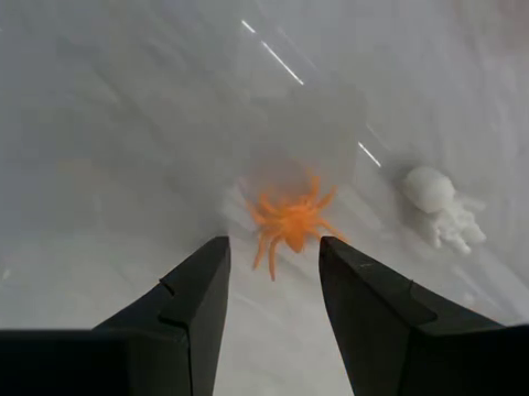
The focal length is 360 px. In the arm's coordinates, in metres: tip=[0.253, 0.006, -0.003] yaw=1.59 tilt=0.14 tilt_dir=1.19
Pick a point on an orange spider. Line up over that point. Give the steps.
Orange spider: at (291, 223)
Where the gripper would land: (279, 248)
Offset right in the picture ≈ 0.003 m
Offset up in the picture ≈ 0.009 m
Picture right, in the arm's axes = (cos(yaw), sin(yaw)) = (cos(1.59), sin(1.59)) = (-0.019, 1.000)
Picture up, in the arm's axes = (-sin(yaw), cos(yaw)) = (-1.000, -0.019)
Move = offset right · picture right + offset up · picture up = 0.003 · (-0.019, 1.000) + 0.009 · (-1.000, -0.019) = (-0.009, 0.003) m
Target = tip + move = (0.253, 0.006) + (-0.009, 0.003) = (0.244, 0.009) m
Length of the move = √((-0.009)² + 0.003²) = 0.009 m
Lined up before moving (within 0.02 m)? 0.009 < 0.02, so yes
